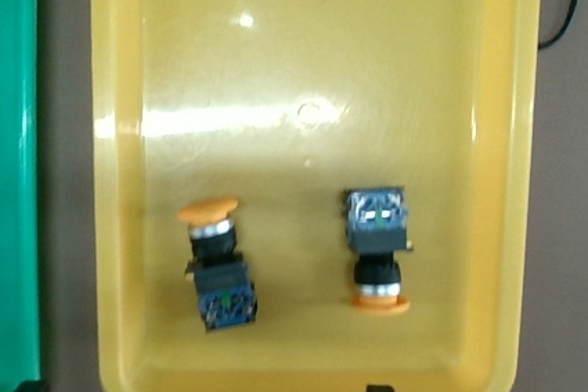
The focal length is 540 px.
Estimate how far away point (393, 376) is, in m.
0.364
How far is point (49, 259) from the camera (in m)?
0.354
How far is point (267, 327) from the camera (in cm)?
36.2
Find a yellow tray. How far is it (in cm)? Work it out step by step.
Location: (310, 35)
Endpoints: (96, 147), (529, 147)
Span in the image = 529 - 96 = 433 px
True span ≈ 26.3 cm
Distance from the camera = focal length * true span / span in the image = 540 * 26.3 / 433 = 32.8 cm
